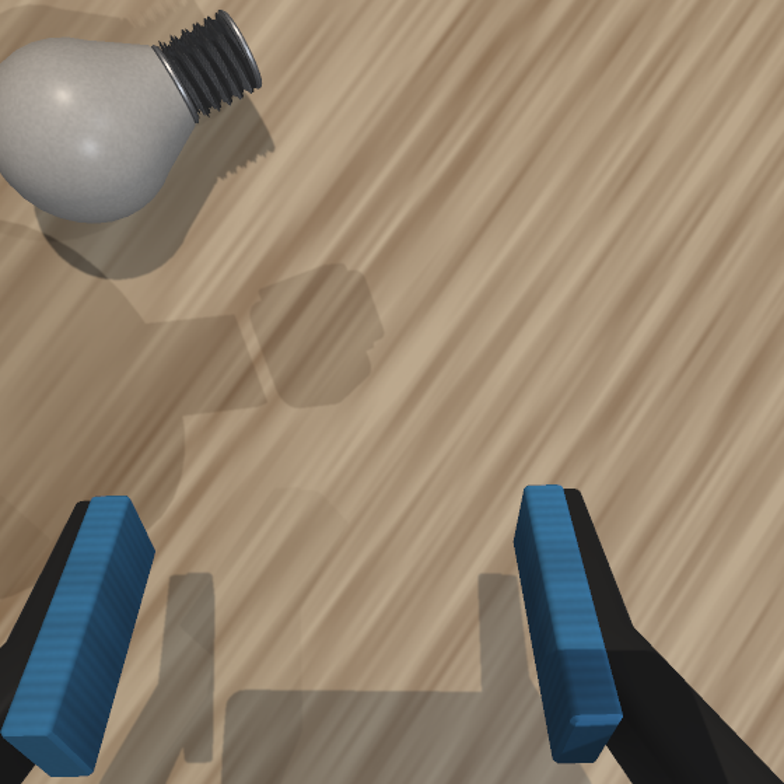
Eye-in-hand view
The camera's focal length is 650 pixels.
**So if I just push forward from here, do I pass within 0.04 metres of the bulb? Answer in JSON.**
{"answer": false}

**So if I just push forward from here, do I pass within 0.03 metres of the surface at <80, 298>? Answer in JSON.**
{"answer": false}

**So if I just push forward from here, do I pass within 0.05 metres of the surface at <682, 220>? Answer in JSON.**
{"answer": false}

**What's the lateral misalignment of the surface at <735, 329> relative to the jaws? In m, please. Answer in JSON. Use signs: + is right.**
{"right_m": 0.101}

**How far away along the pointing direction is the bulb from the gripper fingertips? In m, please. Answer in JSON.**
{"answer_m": 0.062}

